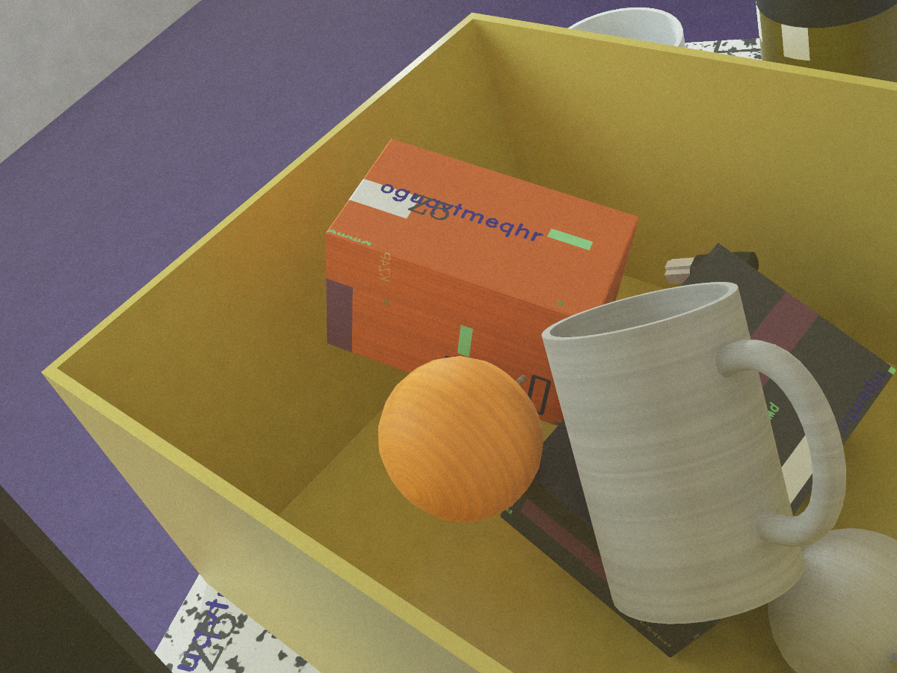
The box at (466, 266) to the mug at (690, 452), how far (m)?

~0.139 m

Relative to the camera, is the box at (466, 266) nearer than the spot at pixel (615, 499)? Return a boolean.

false

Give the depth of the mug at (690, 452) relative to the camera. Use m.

~0.358 m

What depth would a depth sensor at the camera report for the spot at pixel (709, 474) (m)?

~0.359 m

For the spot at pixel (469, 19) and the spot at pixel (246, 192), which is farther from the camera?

the spot at pixel (246, 192)

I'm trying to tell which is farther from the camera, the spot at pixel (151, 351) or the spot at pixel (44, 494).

the spot at pixel (44, 494)

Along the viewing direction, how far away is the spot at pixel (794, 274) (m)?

~0.560 m

